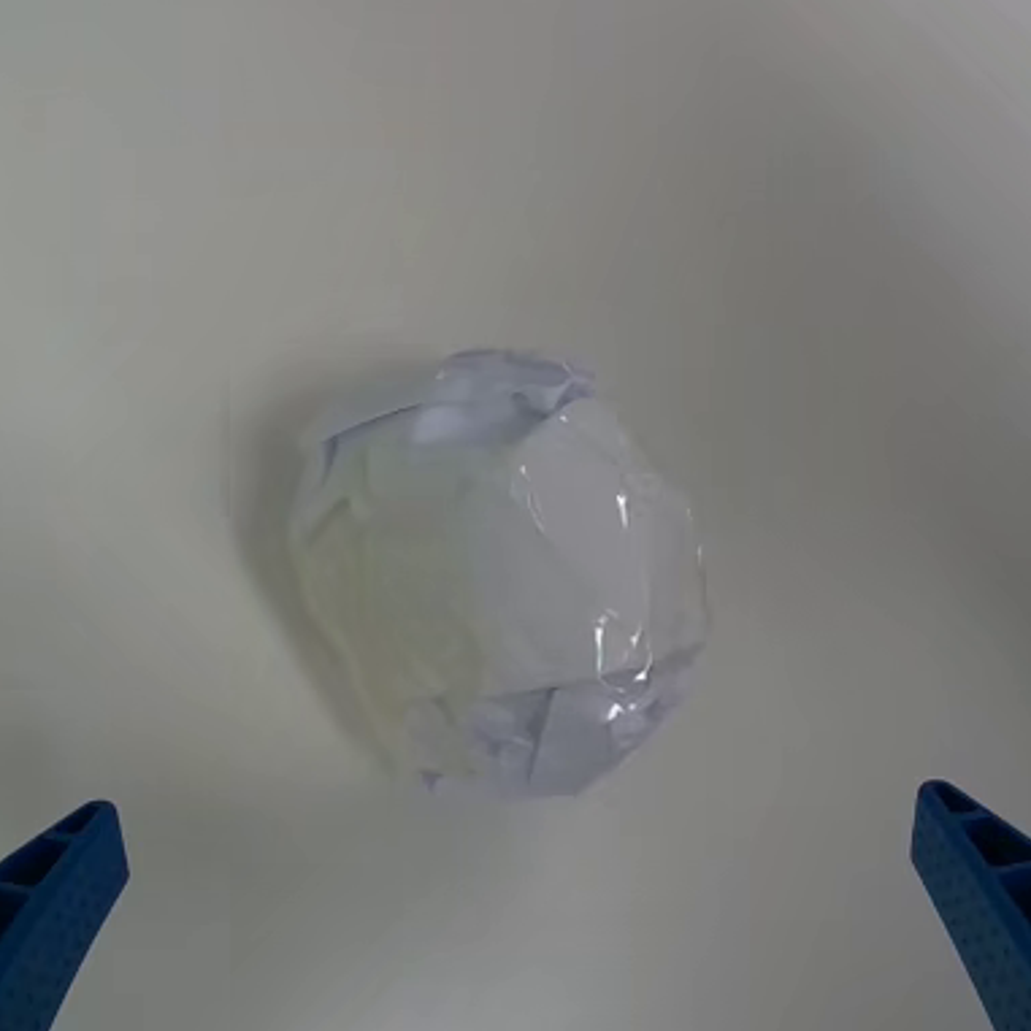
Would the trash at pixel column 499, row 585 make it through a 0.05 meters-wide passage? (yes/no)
no
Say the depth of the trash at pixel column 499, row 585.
Around 6.4 inches.
